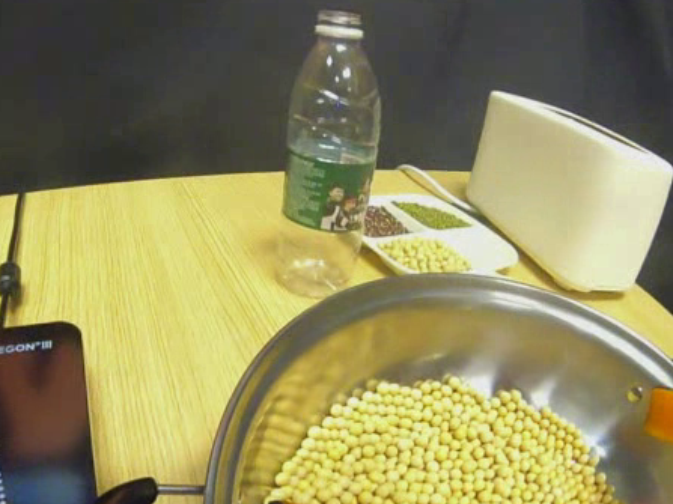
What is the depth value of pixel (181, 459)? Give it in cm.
~18.5 cm

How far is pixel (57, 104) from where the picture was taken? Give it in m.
~0.466 m

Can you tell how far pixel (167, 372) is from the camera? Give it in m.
~0.234 m

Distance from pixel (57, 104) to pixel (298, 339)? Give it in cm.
~47.3 cm

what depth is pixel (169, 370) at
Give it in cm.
~23.5 cm

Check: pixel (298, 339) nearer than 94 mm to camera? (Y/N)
N

